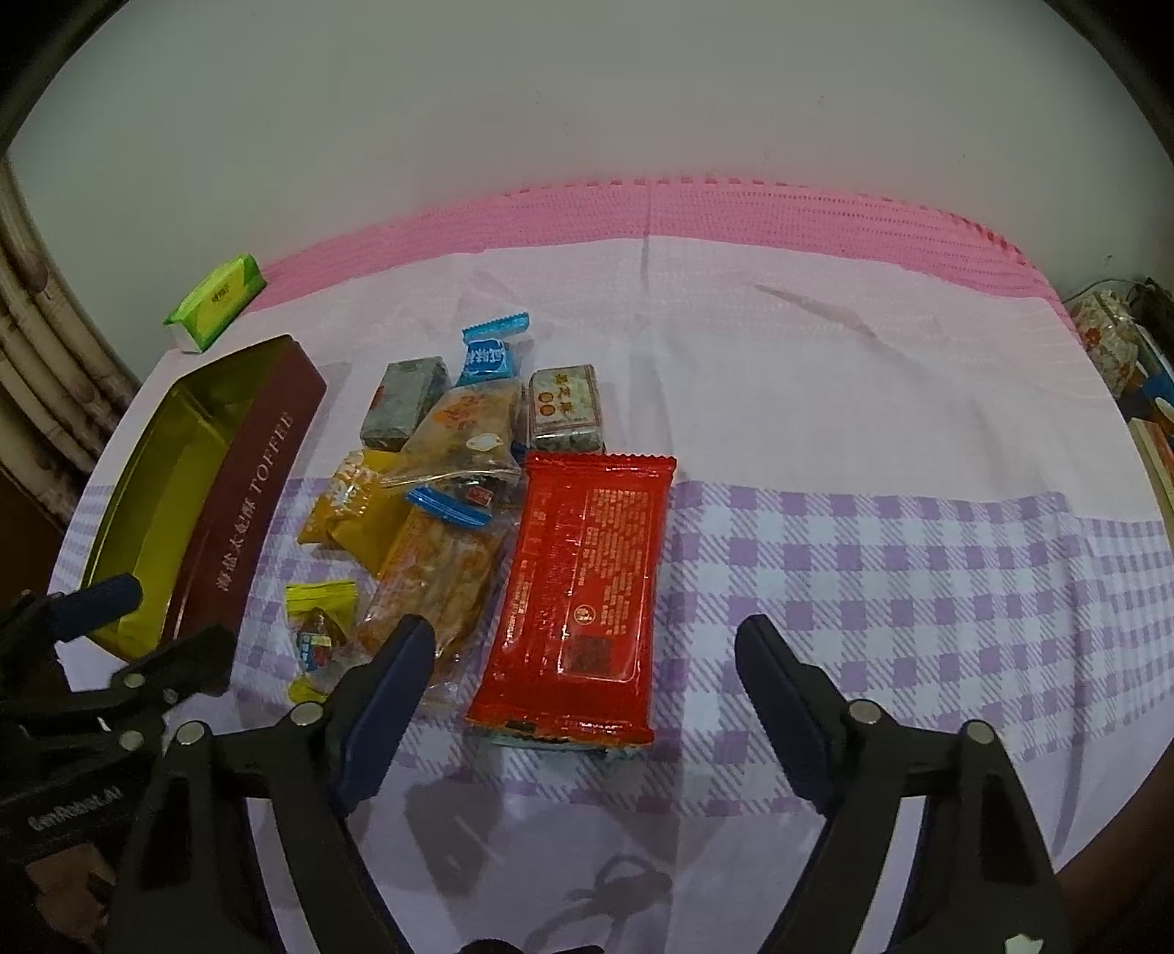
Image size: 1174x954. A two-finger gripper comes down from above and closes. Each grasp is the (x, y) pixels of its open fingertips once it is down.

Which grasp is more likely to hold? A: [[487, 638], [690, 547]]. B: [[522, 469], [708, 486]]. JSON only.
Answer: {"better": "A", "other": "off_balance"}

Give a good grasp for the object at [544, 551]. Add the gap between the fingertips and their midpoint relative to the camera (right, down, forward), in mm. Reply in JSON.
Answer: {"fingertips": [[495, 591], [685, 608]], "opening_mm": 74, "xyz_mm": [1, 38, 170]}

